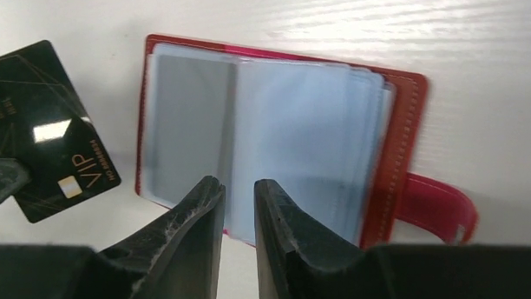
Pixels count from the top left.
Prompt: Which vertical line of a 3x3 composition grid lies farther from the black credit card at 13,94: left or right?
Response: Right.

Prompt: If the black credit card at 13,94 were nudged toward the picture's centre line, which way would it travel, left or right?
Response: Right.

